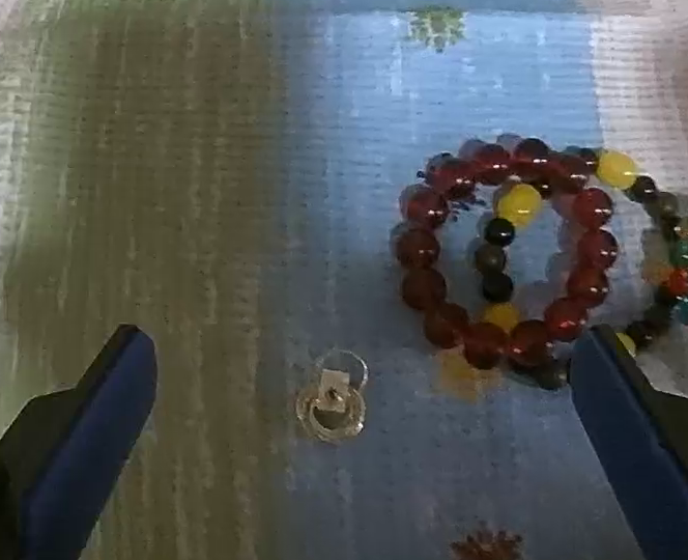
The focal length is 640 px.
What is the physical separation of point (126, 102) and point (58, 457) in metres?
0.150

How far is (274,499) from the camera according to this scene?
0.173 metres

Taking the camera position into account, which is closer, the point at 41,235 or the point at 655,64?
the point at 41,235

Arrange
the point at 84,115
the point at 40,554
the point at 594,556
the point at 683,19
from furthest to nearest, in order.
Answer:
the point at 683,19
the point at 84,115
the point at 594,556
the point at 40,554

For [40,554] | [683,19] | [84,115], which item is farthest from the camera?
[683,19]

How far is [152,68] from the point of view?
20.5cm

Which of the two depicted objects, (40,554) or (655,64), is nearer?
(40,554)

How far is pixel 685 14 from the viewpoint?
0.224m

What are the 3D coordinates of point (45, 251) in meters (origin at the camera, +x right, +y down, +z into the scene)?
(-0.094, -0.006, 0.185)

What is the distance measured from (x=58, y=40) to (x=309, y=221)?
115mm

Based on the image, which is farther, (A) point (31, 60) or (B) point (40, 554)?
(A) point (31, 60)

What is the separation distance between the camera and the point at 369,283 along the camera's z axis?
193mm

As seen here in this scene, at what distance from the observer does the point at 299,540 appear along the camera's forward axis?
0.558 feet

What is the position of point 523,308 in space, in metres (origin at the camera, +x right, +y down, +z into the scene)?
(0.056, 0.010, 0.194)

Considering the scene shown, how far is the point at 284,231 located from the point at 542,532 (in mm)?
122

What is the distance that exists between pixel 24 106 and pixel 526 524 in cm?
21.2

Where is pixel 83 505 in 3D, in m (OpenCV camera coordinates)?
(-0.038, 0.034, 0.085)

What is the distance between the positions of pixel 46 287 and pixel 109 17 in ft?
0.337

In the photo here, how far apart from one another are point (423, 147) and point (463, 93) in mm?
26

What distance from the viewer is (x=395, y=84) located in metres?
0.209

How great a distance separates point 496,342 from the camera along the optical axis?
0.180m

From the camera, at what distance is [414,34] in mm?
211

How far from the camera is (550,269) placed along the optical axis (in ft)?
0.646
